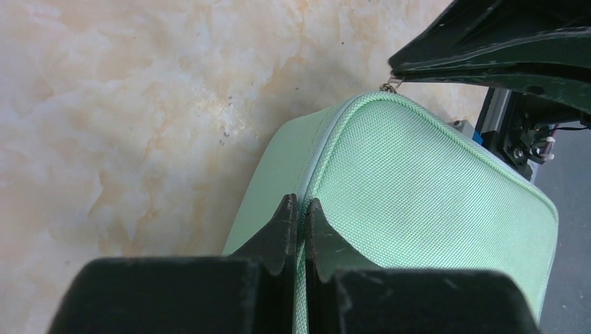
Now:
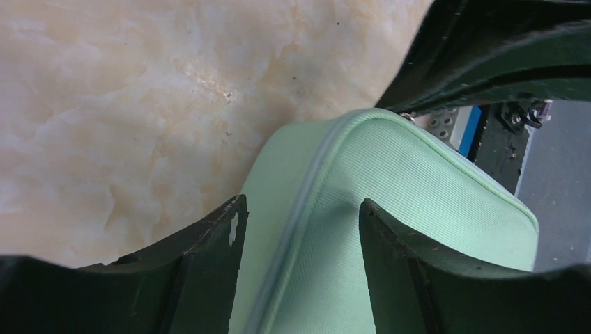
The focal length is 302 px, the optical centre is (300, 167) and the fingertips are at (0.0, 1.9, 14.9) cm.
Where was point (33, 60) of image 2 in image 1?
[42, 42]
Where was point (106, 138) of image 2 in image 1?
[103, 124]
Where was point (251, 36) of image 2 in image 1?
[258, 45]
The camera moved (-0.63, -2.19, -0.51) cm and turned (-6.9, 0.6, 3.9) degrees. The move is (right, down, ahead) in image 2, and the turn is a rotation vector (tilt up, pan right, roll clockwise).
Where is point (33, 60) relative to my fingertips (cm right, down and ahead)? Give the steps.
In image 1: (42, 42)
Lens distortion: small
With the camera's turn undone = (42, 42) rotated by (6.9, -0.6, -3.9) degrees = (12, 15)
Shift in y = 15 - 60 = -45 px
Pixels from centre = 15 - 167 = -152 px
Depth = (focal length * move down - pixels from centre * move ahead) / shift = (302 * (-2.19) - (-152) * (-0.51)) / (-45) = (-661.38 - 77.52) / (-45) = -738.9 / (-45) = 16.4 cm
Right of the camera: about -14.7 cm
Down from the camera: about -5.9 cm
From the fingertips = (right, down, depth) - fingertips = (-14.7, -5.9, 16.4) - (0.0, 1.9, 14.9) = (-14.7, -7.8, 1.5) cm
If I closed now, would that point be between the fingertips? no
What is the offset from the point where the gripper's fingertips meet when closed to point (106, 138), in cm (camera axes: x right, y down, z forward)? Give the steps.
In image 1: (103, 124)
Lens distortion: small
With the camera's turn undone = (103, 124) rotated by (6.9, -0.6, -3.9) degrees = (90, 100)
Shift in y = 100 - 138 = -38 px
Pixels from centre = 100 - 167 = -67 px
Depth = (focal length * move down - pixels from centre * move ahead) / shift = (302 * (-2.19) - (-67) * (-0.51)) / (-38) = (-661.38 - 34.17) / (-38) = -695.55 / (-38) = 18.3 cm
Right of the camera: about -11.9 cm
Down from the camera: about -1.7 cm
From the fingertips = (right, down, depth) - fingertips = (-11.9, -1.7, 18.3) - (0.0, 1.9, 14.9) = (-11.9, -3.6, 3.4) cm
If I closed now, would that point be between the fingertips? no
